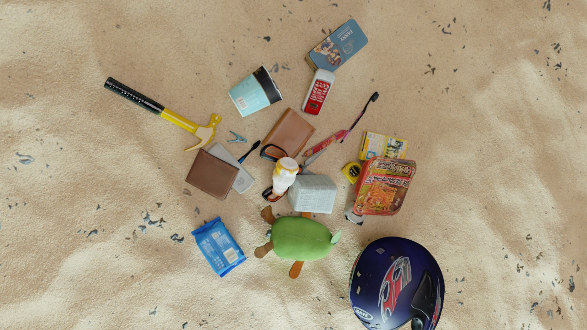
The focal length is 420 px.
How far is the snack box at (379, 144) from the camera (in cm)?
126.3
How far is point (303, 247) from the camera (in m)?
1.151
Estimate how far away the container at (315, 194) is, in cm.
117.6
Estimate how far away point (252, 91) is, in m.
1.069
